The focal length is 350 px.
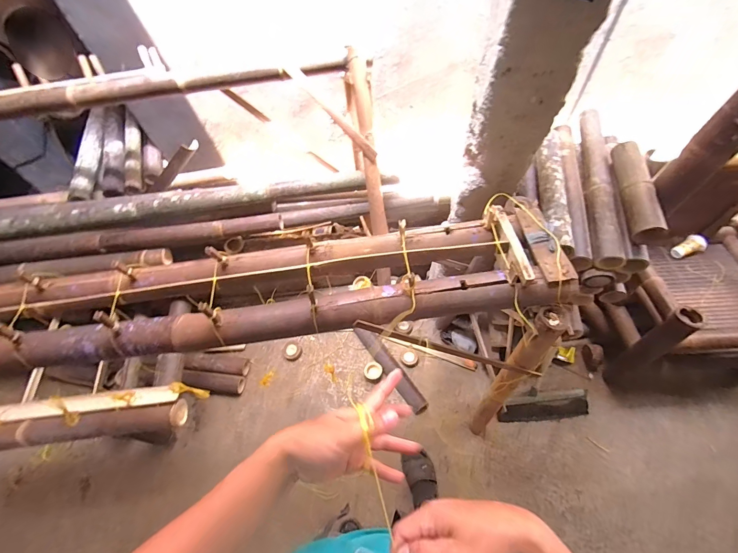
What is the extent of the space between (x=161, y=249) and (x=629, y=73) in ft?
6.29

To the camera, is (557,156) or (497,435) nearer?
(557,156)

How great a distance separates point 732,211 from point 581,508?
1304 mm

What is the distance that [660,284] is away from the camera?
121.6 cm

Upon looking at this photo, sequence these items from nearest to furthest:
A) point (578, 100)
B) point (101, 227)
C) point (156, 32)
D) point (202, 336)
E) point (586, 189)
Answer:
point (202, 336) → point (586, 189) → point (156, 32) → point (101, 227) → point (578, 100)

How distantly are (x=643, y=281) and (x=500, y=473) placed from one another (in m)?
0.88

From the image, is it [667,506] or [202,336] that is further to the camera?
[667,506]

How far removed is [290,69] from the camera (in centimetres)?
134.3

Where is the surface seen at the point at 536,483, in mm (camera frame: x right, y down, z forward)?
(617, 763, 1298)

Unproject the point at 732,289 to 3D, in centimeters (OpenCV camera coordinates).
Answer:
(141.8, 5.1, 137.7)

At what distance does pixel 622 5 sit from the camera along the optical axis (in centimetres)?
122.9

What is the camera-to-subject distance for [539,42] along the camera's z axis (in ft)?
2.12

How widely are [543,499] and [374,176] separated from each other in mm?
1313

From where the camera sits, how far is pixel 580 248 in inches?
36.30

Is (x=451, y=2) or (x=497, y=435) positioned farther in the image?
(x=497, y=435)

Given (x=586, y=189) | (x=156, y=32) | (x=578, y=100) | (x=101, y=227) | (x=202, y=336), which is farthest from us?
(x=578, y=100)

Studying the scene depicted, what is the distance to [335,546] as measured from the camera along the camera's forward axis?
443mm

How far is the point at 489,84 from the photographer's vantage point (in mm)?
742

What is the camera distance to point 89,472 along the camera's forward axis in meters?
1.42

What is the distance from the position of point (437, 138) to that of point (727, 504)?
5.553 feet

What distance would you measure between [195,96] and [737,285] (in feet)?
7.46

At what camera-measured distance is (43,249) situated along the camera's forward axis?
1.31 metres

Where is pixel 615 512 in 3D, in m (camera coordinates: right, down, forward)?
(0.900, 0.862, 1.288)
